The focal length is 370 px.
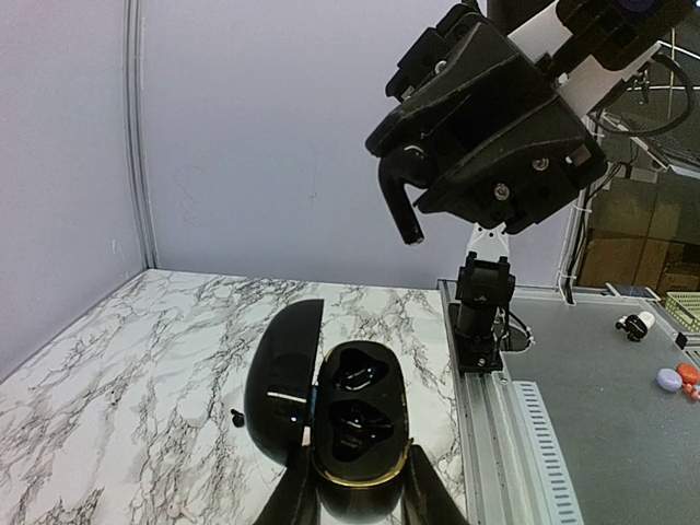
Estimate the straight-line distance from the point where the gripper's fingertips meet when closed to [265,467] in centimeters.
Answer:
32.1

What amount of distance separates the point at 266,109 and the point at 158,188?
344 millimetres

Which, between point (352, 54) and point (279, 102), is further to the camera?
point (279, 102)

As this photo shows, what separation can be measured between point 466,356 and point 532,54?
0.47m

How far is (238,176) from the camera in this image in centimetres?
76.8

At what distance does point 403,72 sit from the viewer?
16.3 centimetres

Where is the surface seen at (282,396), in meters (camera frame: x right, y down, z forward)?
(-0.017, 0.029, 0.080)

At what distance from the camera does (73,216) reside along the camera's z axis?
1.970 feet

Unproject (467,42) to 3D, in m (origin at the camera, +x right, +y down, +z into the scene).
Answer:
(0.040, -0.082, 0.112)

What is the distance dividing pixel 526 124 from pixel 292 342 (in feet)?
0.33

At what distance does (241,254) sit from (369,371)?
31.31 inches

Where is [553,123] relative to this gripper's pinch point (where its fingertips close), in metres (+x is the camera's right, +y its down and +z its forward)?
(0.070, -0.106, 0.020)

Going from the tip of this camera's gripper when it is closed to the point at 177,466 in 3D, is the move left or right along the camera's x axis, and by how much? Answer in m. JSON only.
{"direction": "left", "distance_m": 0.200}

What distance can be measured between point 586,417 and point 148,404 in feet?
1.95

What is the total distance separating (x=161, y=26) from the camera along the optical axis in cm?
64.6

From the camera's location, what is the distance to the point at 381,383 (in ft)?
0.31

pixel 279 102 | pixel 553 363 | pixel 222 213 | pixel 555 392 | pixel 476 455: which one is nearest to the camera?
pixel 476 455

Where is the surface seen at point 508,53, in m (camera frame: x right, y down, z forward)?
(0.058, -0.082, 0.116)

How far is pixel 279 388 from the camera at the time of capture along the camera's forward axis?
81 mm

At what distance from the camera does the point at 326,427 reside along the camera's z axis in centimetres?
8.0

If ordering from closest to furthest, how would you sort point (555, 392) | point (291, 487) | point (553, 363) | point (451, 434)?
1. point (291, 487)
2. point (451, 434)
3. point (555, 392)
4. point (553, 363)

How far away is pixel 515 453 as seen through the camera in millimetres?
368

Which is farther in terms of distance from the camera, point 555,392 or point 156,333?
point 156,333

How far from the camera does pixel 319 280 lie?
2.745ft

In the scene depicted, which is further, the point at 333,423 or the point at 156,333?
the point at 156,333

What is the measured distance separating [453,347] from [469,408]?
0.14 metres

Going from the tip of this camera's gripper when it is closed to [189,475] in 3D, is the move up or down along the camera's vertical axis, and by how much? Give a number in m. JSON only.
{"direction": "down", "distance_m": 0.170}
